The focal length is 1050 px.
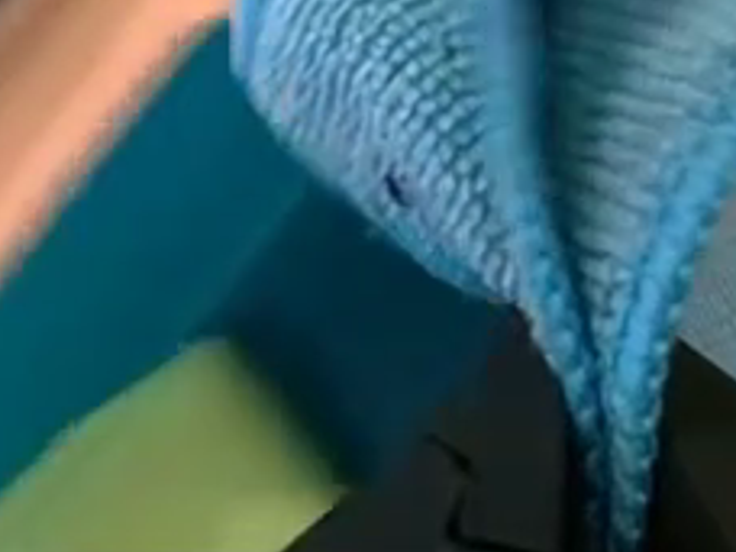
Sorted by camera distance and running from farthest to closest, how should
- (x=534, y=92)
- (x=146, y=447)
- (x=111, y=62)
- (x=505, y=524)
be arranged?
1. (x=111, y=62)
2. (x=146, y=447)
3. (x=534, y=92)
4. (x=505, y=524)

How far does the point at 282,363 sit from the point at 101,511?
0.051 metres

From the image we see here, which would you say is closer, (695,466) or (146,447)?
(695,466)

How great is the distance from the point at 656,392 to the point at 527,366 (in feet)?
0.039

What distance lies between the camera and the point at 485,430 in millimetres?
75

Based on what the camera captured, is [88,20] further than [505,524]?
Yes

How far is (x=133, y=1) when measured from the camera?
27.9 centimetres

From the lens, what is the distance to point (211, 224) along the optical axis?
0.258 metres

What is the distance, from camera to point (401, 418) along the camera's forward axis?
250 mm

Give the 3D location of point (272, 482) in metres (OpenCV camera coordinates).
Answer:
(-0.020, 0.044, 0.238)

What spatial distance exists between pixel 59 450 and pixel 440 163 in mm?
197

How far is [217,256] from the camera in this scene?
263mm

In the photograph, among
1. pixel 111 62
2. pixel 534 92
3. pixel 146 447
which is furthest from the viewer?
pixel 111 62

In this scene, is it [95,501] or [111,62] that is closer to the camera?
[95,501]

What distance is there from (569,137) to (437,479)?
0.098ft

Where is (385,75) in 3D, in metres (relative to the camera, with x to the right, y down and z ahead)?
(0.002, -0.018, 0.092)

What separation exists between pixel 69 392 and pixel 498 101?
201mm

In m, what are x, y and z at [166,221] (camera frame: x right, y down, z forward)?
(-0.046, -0.013, 0.249)

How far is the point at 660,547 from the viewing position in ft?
0.244

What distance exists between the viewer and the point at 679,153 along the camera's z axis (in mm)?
77

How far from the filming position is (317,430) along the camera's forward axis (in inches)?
10.07

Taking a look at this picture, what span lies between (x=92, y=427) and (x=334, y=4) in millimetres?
185

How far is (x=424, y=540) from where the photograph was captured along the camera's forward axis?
61mm
